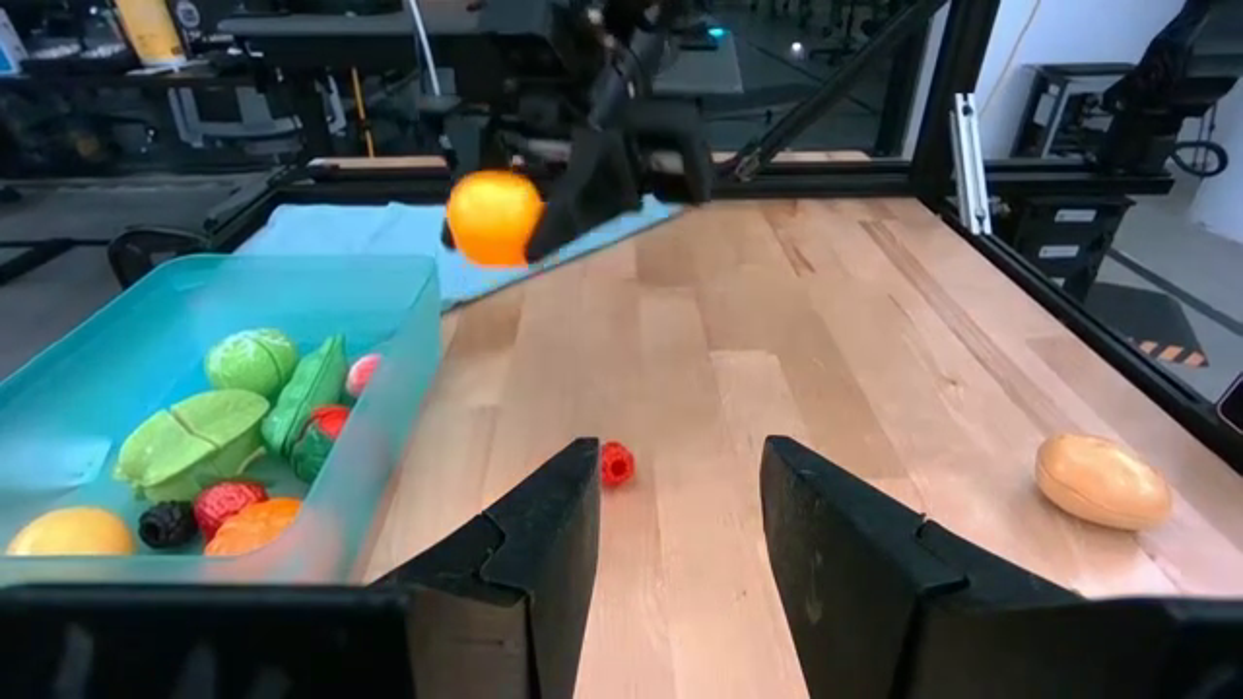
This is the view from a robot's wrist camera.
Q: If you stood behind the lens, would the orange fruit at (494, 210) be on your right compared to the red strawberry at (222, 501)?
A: Yes
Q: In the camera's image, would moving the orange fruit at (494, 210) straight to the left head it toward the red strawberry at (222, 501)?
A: Yes
